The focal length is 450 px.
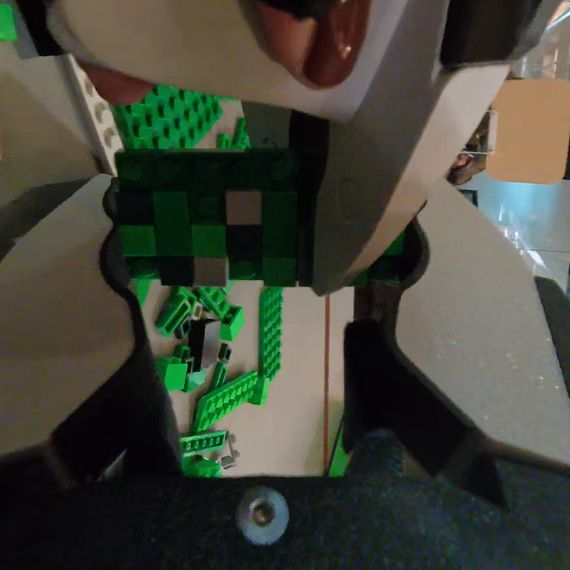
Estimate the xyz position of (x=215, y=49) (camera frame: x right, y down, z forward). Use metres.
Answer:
(-0.009, -0.030, 0.051)

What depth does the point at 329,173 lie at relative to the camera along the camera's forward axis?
83mm

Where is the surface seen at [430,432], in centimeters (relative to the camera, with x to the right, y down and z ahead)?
(2.1, 2.1, 7.2)

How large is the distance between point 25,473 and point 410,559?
0.156 ft

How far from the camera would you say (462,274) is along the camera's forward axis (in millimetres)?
90

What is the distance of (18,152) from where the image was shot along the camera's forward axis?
104 millimetres

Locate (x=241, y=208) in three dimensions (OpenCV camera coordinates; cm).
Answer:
(-1.0, -1.8, 10.0)

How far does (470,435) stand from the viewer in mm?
67

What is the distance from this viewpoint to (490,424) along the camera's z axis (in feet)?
0.224

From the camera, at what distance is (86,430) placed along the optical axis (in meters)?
0.068

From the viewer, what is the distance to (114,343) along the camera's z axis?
0.076m

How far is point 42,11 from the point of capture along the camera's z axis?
95mm

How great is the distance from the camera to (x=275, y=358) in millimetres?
313
